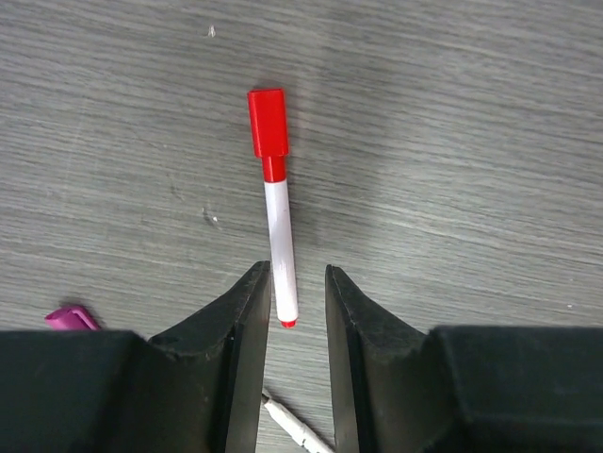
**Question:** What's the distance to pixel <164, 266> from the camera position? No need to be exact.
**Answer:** 17 centimetres

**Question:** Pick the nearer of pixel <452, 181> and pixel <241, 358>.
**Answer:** pixel <241, 358>

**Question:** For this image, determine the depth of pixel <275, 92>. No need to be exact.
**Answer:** 13 centimetres

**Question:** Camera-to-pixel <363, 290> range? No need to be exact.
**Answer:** 17 centimetres

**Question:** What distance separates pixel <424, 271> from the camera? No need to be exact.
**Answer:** 17 centimetres

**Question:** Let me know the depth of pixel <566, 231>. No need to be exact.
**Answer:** 16 centimetres

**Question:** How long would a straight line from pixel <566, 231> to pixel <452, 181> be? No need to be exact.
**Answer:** 6 centimetres

